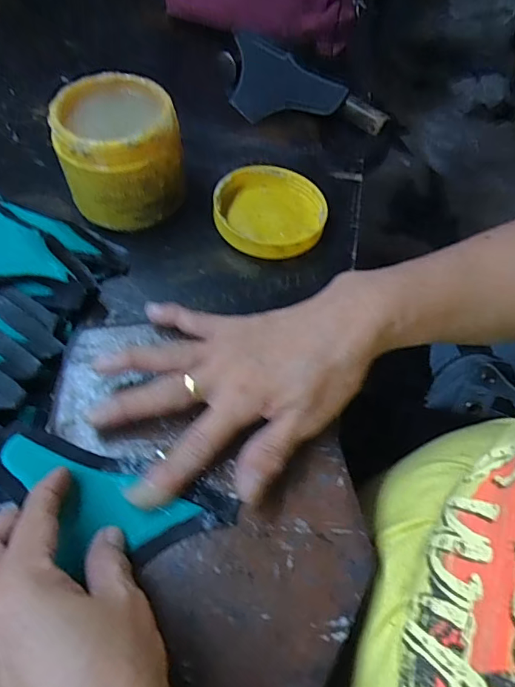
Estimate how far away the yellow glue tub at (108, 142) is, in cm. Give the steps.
Opposite edges: (116, 72), (116, 231)
Real span ≈ 12.9 cm
Apparent span = 231 − 72 = 159 px
Focal length ≈ 490 px
Depth = focal length × real span ÷ apparent span = 490 × 12.9 ÷ 159 = 39.8 cm
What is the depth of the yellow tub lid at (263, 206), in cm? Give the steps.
Opposite edges: (212, 212), (328, 212)
Real span ≈ 9.9 cm
Apparent span = 328 − 212 = 116 px
Depth = focal length × real span ÷ apparent span = 490 × 9.9 ÷ 116 = 41.8 cm
